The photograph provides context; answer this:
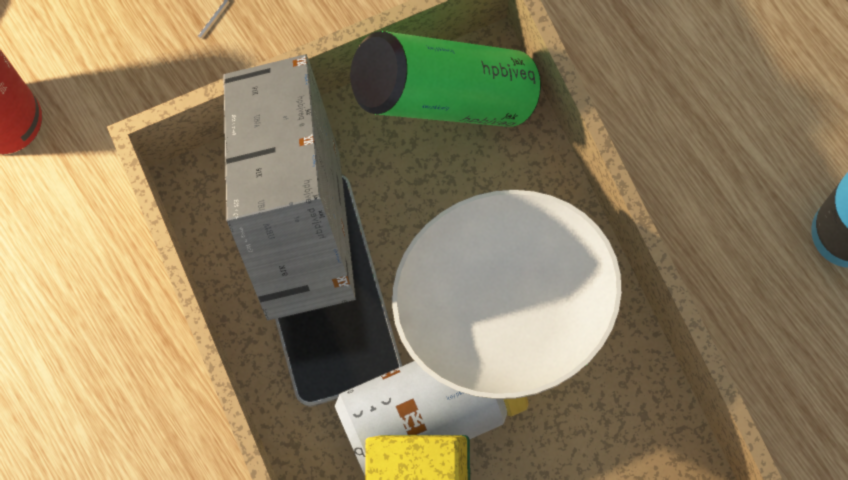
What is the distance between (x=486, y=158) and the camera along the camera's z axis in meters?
1.100

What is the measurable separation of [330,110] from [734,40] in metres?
0.295

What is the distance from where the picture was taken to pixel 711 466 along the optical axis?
1039 mm

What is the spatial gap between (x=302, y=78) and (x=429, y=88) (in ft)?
0.284

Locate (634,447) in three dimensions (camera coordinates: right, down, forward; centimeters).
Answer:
(14.1, 13.9, 104.4)

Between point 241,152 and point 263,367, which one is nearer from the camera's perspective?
point 241,152

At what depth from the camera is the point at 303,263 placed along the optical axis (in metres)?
0.959

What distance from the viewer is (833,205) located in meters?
1.020

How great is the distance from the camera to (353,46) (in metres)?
1.059

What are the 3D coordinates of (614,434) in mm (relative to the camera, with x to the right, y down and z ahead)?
(128, 130, 1046)

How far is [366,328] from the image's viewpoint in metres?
1.061

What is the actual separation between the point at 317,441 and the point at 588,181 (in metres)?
0.261

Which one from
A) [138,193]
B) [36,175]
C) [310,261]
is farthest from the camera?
[36,175]

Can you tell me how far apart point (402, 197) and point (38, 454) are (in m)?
0.303

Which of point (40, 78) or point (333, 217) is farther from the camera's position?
point (40, 78)

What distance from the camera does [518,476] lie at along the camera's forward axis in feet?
3.413

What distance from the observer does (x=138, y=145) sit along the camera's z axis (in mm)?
1059
